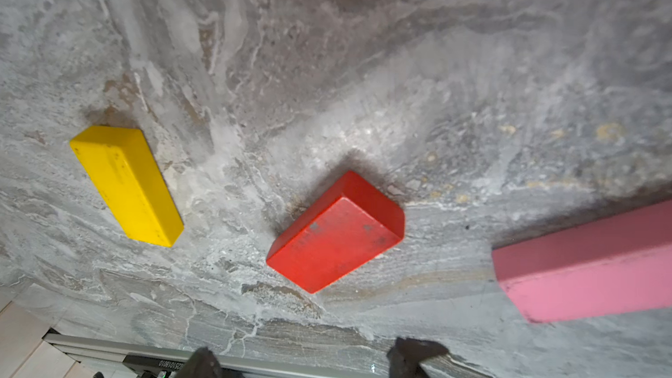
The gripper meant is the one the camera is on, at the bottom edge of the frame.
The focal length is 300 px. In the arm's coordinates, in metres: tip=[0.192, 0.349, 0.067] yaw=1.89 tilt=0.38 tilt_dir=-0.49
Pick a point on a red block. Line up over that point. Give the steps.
Red block: at (336, 231)
Where the gripper would land: (333, 257)
Error right in the image: about 0.000 m
Error up in the image: about 0.015 m
Image right, in the arm's axes = (cos(yaw), sin(yaw)) = (cos(1.89), sin(1.89)) = (-0.314, 0.949)
Image up, in the arm's axes = (-sin(yaw), cos(yaw)) = (-0.949, -0.314)
Move = error right * image right + error up * image up = 0.000 * (-0.314, 0.949) + 0.015 * (-0.949, -0.314) = (-0.014, -0.005) m
Target = tip + move = (0.192, 0.349) + (-0.014, -0.005) = (0.178, 0.344) m
Distance to move = sqrt((-0.014)^2 + (-0.005)^2) = 0.015 m
Already lined up (within 0.02 m)? 0.015 < 0.02, so yes
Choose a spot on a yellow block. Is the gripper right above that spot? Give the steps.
Yellow block: at (127, 185)
Where the gripper would land: (333, 257)
Error right in the image: about -0.094 m
Error up in the image: about 0.015 m
Image right, in the arm's axes = (cos(yaw), sin(yaw)) = (cos(1.89), sin(1.89)) = (-0.314, 0.949)
Image up, in the arm's axes = (-sin(yaw), cos(yaw)) = (-0.949, -0.314)
Move = error right * image right + error up * image up = -0.094 * (-0.314, 0.949) + 0.015 * (-0.949, -0.314) = (0.015, -0.094) m
Target = tip + move = (0.192, 0.349) + (0.015, -0.094) = (0.207, 0.255) m
Distance to move = sqrt(0.015^2 + (-0.094)^2) = 0.095 m
Lined up (within 0.02 m)? 0.095 >= 0.02, so no
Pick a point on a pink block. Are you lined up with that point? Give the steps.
Pink block: at (624, 255)
Where the gripper would land: (333, 257)
Error right in the image: about 0.085 m
Error up in the image: about 0.030 m
Image right, in the arm's axes = (cos(yaw), sin(yaw)) = (cos(1.89), sin(1.89)) = (-0.314, 0.949)
Image up, in the arm's axes = (-sin(yaw), cos(yaw)) = (-0.949, -0.314)
Move = error right * image right + error up * image up = 0.085 * (-0.314, 0.949) + 0.030 * (-0.949, -0.314) = (-0.055, 0.071) m
Target = tip + move = (0.192, 0.349) + (-0.055, 0.071) = (0.137, 0.420) m
Distance to move = sqrt((-0.055)^2 + 0.071^2) = 0.090 m
Lined up (within 0.02 m)? 0.090 >= 0.02, so no
